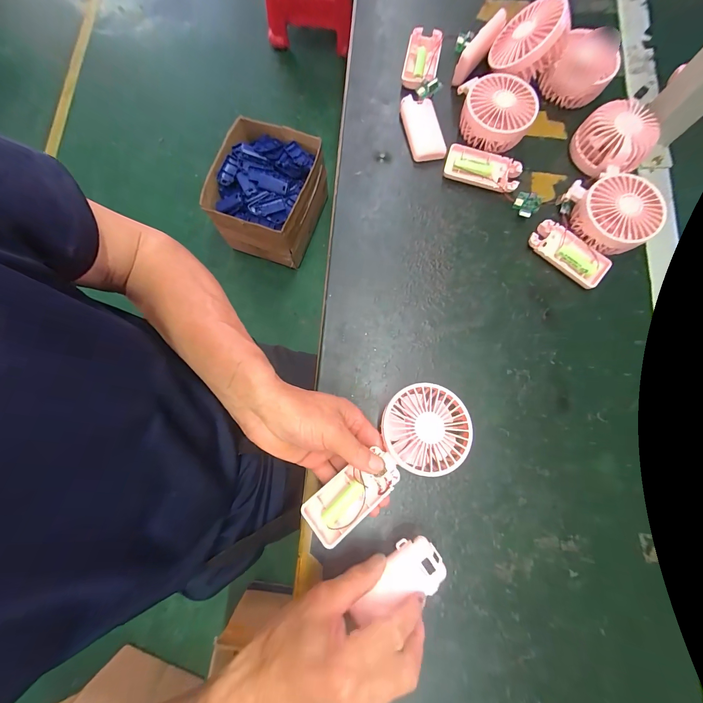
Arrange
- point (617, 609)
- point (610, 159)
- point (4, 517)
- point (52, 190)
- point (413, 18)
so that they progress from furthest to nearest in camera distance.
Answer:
point (413, 18)
point (610, 159)
point (617, 609)
point (52, 190)
point (4, 517)

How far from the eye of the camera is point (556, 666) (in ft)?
0.970

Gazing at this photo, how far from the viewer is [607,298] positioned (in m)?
0.371

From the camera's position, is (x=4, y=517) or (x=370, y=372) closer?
(x=4, y=517)

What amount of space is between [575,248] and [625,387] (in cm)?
17.3

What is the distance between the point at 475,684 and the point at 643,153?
616 mm

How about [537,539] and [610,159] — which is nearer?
[537,539]

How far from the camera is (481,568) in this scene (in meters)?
0.313

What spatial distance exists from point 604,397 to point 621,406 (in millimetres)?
20

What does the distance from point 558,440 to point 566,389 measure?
0.060m

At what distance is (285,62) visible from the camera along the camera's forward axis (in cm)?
134.0

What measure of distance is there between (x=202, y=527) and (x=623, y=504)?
1.478 ft

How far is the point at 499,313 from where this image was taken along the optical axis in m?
0.365

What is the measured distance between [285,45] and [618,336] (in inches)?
67.23

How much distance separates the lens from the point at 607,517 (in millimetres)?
324

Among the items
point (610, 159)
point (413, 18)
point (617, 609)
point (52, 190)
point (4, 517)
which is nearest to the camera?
point (4, 517)

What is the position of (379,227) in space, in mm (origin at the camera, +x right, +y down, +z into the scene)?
(36, -157, 390)

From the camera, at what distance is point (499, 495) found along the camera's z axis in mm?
330

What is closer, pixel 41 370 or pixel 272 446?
pixel 41 370

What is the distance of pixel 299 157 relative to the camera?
0.975 m

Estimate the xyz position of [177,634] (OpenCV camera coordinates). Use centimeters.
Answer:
(-53.0, 86.3, 93.6)

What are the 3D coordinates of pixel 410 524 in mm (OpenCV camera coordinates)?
(62, 182, 322)

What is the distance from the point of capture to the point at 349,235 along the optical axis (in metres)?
0.390
